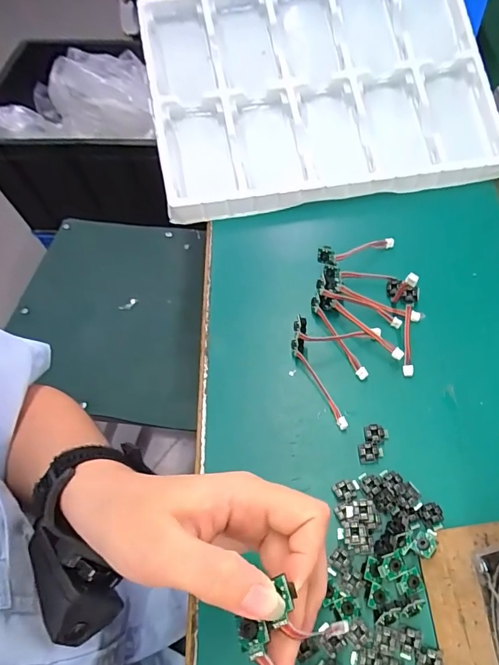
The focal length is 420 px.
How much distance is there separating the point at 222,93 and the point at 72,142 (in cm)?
61.4

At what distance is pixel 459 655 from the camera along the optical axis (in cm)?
19.8

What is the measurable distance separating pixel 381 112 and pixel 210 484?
493mm

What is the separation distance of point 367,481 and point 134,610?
23.8 cm

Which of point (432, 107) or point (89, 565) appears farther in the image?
point (432, 107)

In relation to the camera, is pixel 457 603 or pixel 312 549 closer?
pixel 312 549

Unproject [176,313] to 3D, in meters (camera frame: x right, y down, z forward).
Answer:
(-0.112, -0.020, 0.771)

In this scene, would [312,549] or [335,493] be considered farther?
[335,493]

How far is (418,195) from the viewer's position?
18.10 inches

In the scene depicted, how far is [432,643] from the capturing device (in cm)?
20.5

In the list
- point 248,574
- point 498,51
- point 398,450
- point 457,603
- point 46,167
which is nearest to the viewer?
point 248,574

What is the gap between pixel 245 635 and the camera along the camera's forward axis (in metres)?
0.148

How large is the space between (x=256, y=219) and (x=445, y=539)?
357 millimetres

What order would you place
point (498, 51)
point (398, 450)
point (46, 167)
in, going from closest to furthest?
point (398, 450) < point (498, 51) < point (46, 167)

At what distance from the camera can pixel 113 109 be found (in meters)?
1.100

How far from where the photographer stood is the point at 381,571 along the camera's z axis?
22.9cm

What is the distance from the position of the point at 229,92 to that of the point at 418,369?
0.369 metres

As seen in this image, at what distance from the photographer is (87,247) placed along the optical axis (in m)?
0.925

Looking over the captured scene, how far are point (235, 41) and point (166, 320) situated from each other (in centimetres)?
39.7

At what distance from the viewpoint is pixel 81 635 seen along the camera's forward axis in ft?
0.681

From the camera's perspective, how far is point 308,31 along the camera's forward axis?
56.3 centimetres

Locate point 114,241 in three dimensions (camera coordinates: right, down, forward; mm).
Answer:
(-241, -155, 916)

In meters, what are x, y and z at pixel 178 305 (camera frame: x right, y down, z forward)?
(-0.109, -0.034, 0.776)
